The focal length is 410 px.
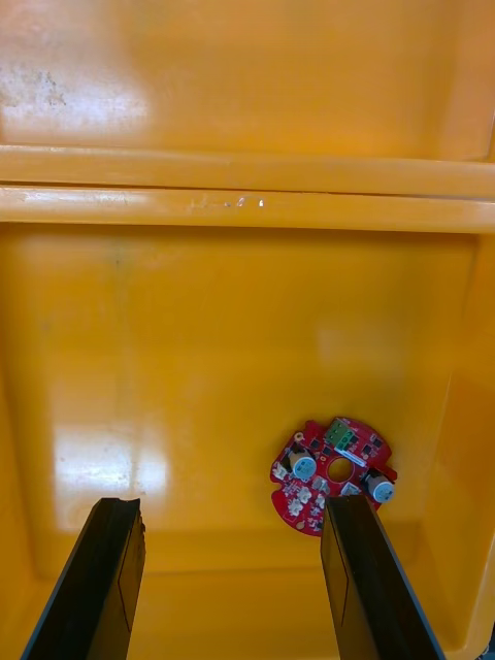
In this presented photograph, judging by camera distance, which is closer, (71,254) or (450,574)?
(71,254)

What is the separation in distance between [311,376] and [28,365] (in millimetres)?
184

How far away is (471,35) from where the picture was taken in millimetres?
219

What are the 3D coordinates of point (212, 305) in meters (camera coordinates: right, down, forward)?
(-0.015, -0.009, 0.253)

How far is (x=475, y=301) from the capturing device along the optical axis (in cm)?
26.3

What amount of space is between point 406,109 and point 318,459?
226mm

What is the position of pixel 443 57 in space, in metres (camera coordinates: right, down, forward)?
(0.114, -0.146, 0.222)

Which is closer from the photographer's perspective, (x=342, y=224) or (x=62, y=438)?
(x=342, y=224)

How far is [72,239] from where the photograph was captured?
0.771ft

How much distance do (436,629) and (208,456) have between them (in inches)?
8.06

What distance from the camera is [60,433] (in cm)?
27.2

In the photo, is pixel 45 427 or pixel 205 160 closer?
pixel 205 160

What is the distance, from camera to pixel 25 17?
0.663 ft

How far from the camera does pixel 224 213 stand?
0.178 m

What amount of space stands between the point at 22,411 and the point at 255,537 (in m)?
0.194

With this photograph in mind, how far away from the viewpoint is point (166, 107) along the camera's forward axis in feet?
0.718

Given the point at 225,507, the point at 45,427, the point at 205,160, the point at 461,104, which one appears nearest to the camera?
the point at 205,160

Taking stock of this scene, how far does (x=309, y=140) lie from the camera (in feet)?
0.753

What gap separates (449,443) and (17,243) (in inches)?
12.38

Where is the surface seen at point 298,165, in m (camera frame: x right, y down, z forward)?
(0.026, -0.067, 0.175)

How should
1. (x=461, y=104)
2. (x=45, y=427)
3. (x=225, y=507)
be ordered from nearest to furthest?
(x=461, y=104) → (x=45, y=427) → (x=225, y=507)

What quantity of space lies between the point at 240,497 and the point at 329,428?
3.35 inches

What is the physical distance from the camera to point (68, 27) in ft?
0.671
